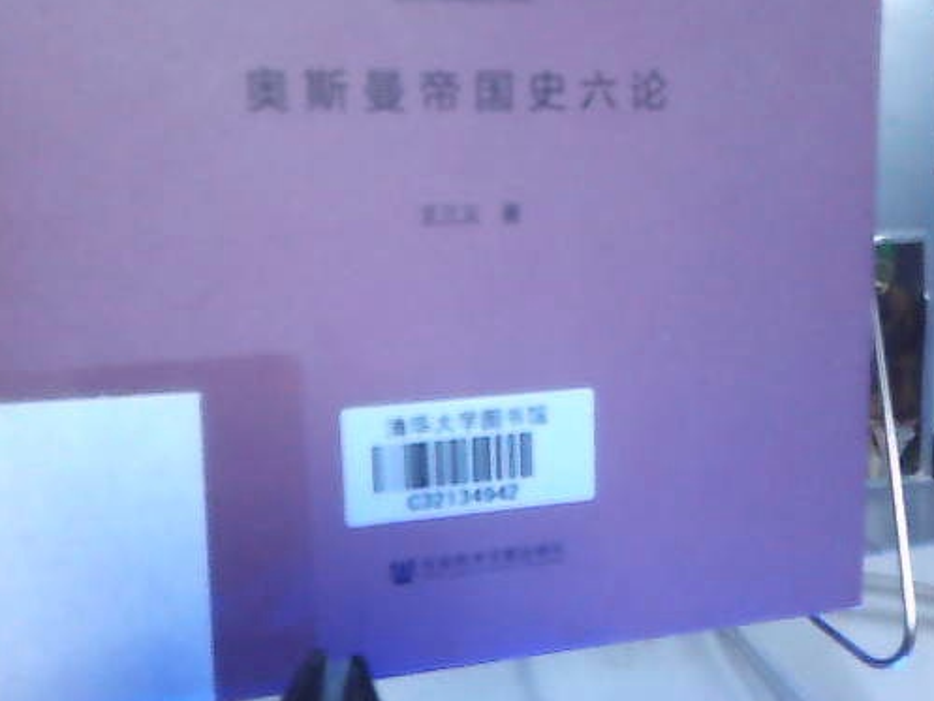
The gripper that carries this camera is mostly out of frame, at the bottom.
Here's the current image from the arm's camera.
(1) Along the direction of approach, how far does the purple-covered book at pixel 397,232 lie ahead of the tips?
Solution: 5.2 cm
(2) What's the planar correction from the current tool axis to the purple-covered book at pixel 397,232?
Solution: 0.5 cm right, then 3.1 cm up
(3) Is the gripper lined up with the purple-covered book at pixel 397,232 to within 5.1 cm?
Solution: yes
